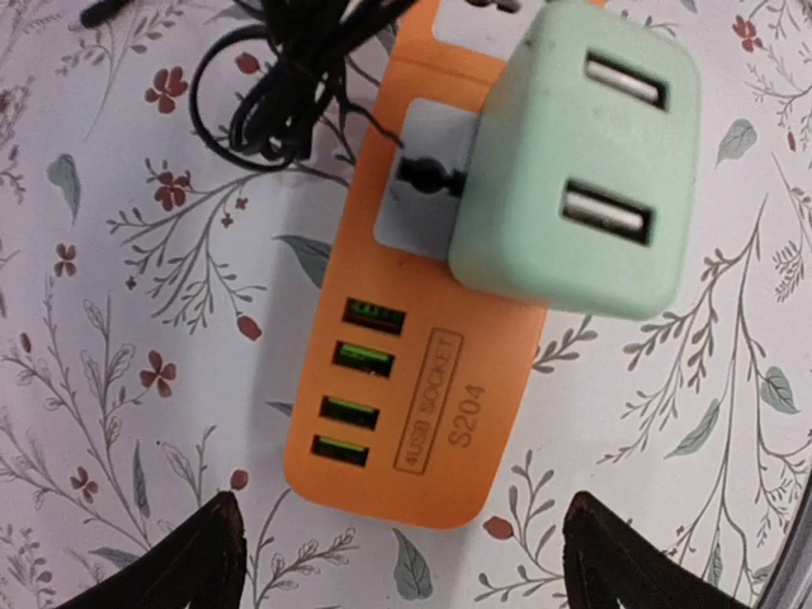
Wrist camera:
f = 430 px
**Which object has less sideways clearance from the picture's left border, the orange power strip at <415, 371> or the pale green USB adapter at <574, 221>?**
the orange power strip

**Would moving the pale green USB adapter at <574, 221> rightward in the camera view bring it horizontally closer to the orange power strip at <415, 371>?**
no

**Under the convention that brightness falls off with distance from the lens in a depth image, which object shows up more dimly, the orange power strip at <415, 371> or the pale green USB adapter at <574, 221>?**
the orange power strip

